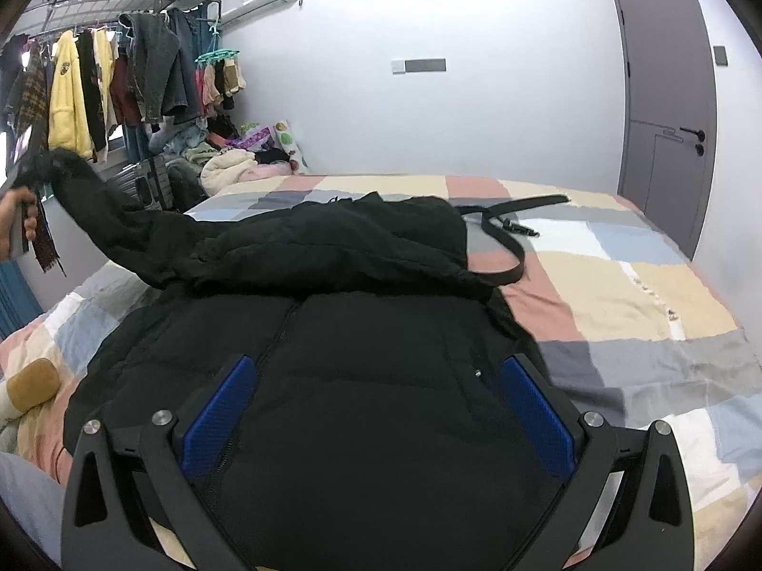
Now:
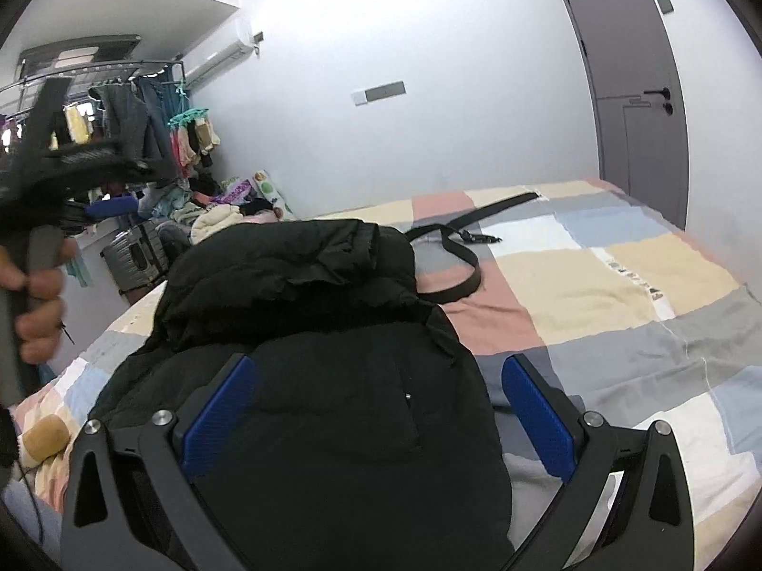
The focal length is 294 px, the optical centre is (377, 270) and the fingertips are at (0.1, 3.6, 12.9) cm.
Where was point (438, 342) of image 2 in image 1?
[501, 323]
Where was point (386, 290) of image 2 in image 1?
[445, 266]
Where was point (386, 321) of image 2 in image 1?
[443, 293]
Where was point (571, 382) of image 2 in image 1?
[610, 376]
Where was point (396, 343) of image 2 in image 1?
[456, 317]
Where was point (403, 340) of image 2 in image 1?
[465, 316]
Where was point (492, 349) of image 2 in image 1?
[542, 336]
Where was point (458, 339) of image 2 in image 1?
[516, 322]
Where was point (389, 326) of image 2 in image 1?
[446, 299]
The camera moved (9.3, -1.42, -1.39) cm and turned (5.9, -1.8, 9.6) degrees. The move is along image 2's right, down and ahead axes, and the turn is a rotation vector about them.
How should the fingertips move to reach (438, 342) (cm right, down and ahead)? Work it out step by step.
In image 1: (501, 323)
Lens distortion: too large to triangulate
Depth by eye ≈ 31.1 cm
Right of the camera ≈ 6.7 cm
Down from the camera ≈ 7.9 cm
From the fingertips = (right, down, depth) - fingertips = (6.7, 7.9, 31.1) - (0.1, 3.6, 12.9) = (6.6, 4.3, 18.2) cm
Between the fingers? no
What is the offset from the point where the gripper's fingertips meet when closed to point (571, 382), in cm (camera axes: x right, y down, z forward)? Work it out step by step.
In image 1: (610, 376)
Lens distortion: too large to triangulate
Depth by eye ≈ 23.6 cm
Right of the camera ≈ 19.9 cm
Down from the camera ≈ 11.4 cm
From the fingertips = (right, down, depth) - fingertips = (19.9, 11.4, 23.6) - (0.1, 3.6, 12.9) = (19.8, 7.8, 10.7) cm
Between the fingers? no
